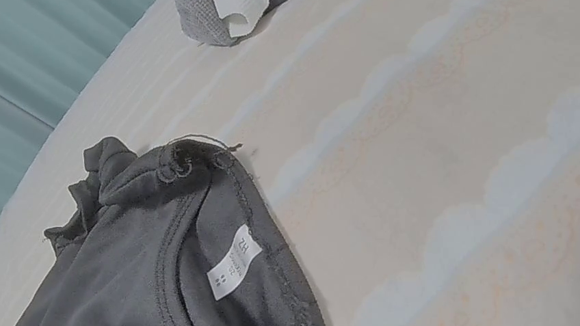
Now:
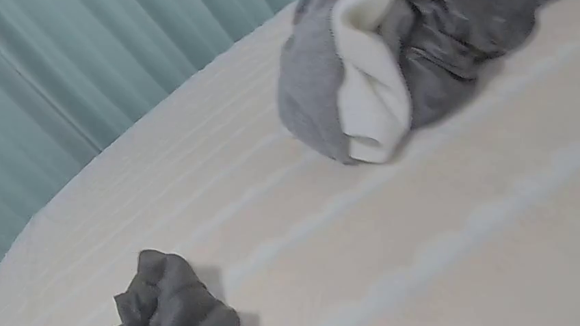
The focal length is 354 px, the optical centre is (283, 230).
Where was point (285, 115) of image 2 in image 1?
[183, 24]
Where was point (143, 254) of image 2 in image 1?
[88, 151]
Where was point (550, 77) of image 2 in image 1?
out of view
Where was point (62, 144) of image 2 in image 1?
[18, 132]
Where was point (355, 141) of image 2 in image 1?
[230, 23]
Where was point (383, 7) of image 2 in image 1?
out of view
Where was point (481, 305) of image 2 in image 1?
[305, 88]
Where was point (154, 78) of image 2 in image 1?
[91, 46]
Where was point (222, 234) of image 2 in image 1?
[147, 129]
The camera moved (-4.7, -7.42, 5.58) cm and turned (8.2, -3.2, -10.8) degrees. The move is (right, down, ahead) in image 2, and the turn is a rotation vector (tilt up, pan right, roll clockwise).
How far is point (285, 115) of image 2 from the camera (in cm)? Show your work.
Match in image 1: (183, 24)
Lens distortion: too large to triangulate
Depth ≈ 28.9 cm
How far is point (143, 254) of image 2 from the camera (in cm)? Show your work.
Match in image 1: (88, 151)
Lens distortion: too large to triangulate
Depth ≈ 25.8 cm
